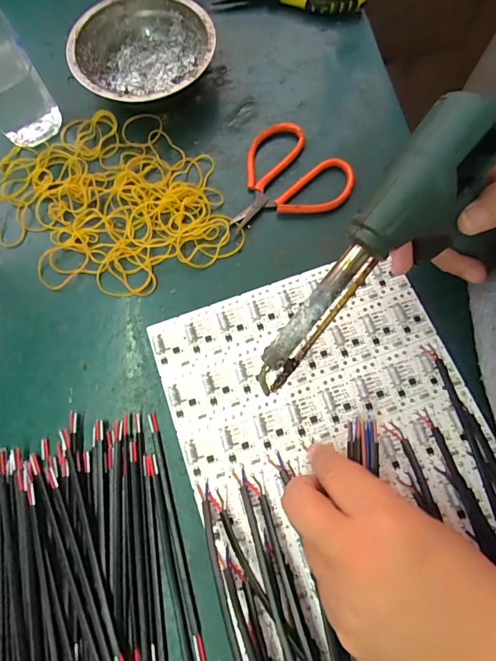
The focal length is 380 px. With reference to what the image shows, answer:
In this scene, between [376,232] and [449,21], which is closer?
[376,232]

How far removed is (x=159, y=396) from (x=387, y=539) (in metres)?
0.165

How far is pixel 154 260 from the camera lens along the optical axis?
29.8 cm

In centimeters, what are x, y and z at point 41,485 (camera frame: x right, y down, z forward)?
(-13.8, 10.1, 25.5)

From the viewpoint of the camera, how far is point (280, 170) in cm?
31.6

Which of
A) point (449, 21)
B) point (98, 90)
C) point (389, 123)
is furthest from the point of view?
point (449, 21)

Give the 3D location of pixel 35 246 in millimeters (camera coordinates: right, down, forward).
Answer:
(-179, -71, 305)

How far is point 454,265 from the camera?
0.257 m

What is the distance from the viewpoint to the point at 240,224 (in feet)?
1.013

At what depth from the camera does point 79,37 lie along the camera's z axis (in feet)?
1.010

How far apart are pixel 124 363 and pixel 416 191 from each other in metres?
0.222

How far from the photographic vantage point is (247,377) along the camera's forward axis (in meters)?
0.279

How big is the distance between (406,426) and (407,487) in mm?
38

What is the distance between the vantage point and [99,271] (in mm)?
298

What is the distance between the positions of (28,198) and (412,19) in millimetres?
649

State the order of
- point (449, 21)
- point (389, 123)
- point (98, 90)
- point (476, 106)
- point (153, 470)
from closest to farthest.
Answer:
point (476, 106), point (153, 470), point (98, 90), point (389, 123), point (449, 21)

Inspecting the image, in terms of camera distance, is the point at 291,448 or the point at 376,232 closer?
the point at 376,232

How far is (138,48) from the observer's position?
0.329 meters

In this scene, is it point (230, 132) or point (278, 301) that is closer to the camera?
point (278, 301)

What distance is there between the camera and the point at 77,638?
23.5cm

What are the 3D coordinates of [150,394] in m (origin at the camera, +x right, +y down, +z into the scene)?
(-0.071, 0.045, 0.278)

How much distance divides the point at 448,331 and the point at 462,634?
0.603 feet

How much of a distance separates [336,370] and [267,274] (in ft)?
0.298
